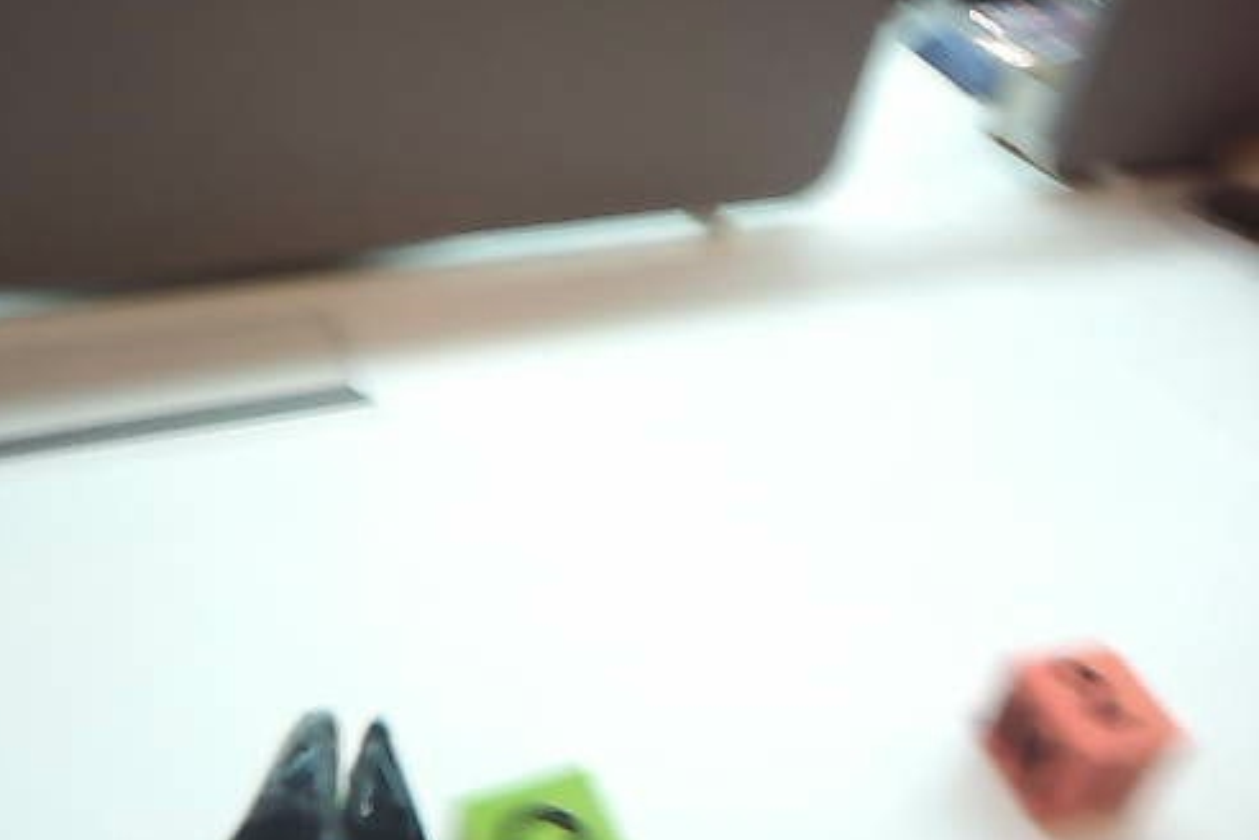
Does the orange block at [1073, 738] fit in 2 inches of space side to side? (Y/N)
N

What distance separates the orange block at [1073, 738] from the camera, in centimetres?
46.5 centimetres

